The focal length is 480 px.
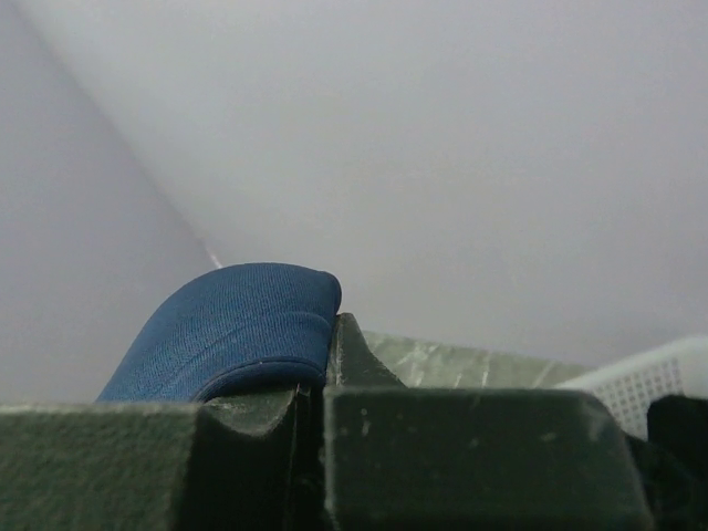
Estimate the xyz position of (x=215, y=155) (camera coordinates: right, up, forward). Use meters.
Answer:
(-0.216, 0.171, 0.743)

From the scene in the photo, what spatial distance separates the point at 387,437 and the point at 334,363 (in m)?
0.067

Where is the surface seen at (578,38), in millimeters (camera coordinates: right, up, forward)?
(186, 189, 396)

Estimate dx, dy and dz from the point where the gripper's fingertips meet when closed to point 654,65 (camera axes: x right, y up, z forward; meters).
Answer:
(0.248, 0.179, 0.234)

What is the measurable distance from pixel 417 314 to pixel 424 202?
231 mm

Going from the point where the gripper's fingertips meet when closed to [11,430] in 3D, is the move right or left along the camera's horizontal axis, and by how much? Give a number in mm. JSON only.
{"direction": "left", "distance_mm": 16}

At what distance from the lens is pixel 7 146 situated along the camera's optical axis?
69.3 centimetres

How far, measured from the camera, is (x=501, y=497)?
0.029m

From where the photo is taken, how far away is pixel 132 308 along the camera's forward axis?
0.855 m

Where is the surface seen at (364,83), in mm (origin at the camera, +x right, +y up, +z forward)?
(11, 200, 527)

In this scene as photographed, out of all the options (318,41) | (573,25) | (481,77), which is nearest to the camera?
(573,25)

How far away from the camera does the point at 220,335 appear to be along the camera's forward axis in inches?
4.54

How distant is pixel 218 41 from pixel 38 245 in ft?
1.404

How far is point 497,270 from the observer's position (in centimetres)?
62.3

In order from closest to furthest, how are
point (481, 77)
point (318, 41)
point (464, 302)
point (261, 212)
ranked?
point (481, 77) < point (318, 41) < point (464, 302) < point (261, 212)

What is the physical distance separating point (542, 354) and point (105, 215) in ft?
2.426

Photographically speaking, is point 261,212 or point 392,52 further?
point 261,212

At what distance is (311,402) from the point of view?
0.080 metres

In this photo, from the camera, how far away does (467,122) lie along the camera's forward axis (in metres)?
0.497

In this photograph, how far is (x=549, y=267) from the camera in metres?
0.578

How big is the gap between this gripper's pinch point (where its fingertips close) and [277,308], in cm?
3.1

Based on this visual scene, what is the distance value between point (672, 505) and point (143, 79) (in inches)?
32.33

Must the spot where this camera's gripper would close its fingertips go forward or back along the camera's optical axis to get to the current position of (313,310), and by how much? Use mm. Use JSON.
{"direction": "back", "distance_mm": 23}

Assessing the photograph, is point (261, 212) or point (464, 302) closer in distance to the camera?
point (464, 302)

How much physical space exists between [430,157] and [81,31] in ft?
1.784

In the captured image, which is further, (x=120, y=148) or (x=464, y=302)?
(x=120, y=148)

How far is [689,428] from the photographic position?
1.609ft
